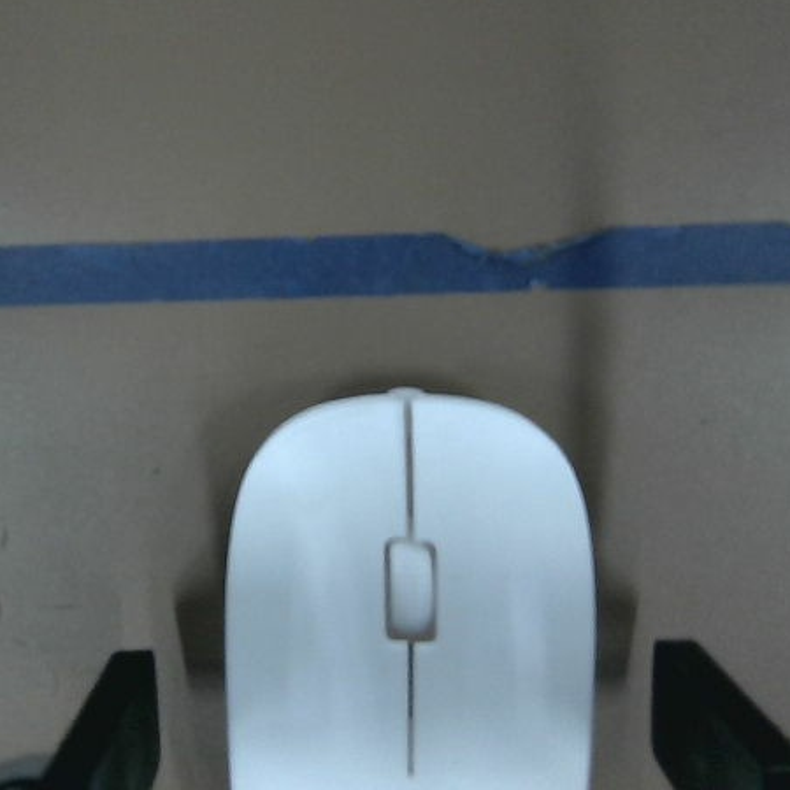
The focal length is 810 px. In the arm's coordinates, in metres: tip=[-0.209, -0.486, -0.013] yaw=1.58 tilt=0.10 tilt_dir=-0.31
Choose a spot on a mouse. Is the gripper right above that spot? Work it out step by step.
Mouse: at (411, 596)
Where the gripper would land: (400, 668)
Gap right in the image ≈ 0.001 m
Gap up in the image ≈ 0.031 m
Image right, in the arm's axes = (cos(yaw), sin(yaw)) = (cos(1.58), sin(1.58)) = (-0.009, 1.000)
Image up, in the arm's axes = (-sin(yaw), cos(yaw)) = (-1.000, -0.009)
Move = gap right · image right + gap up · image up = 0.001 · (-0.009, 1.000) + 0.031 · (-1.000, -0.009) = (-0.031, 0.001) m
Goal = tip + move = (-0.209, -0.486) + (-0.031, 0.001) = (-0.240, -0.485) m
Length of the move = √((-0.031)² + 0.001²) = 0.031 m
Lined up (within 0.02 m)? 0.031 ≥ 0.02, so no
